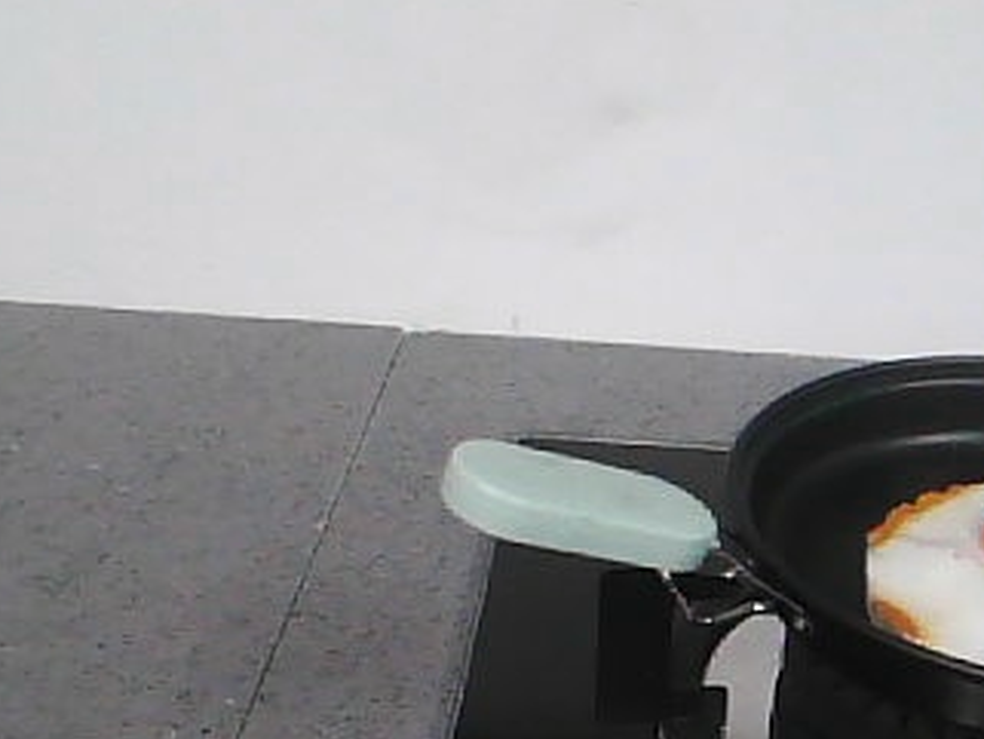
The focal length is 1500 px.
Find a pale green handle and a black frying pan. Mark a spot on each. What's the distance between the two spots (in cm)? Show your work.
Pale green handle: at (537, 498), depth: about 32.1 cm
Black frying pan: at (872, 436), depth: about 45.3 cm
Gap in the image plane: about 9.4 cm
Depth gap = 45.3 - 32.1 = 13.2 cm
Straight-line distance = sqrt(gap in the image plane^2 + depth gap^2) = sqrt(9.4^2 + 13.2^2) = 16.2 cm
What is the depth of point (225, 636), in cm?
46.9
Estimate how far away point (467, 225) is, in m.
0.642
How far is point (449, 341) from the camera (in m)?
0.664
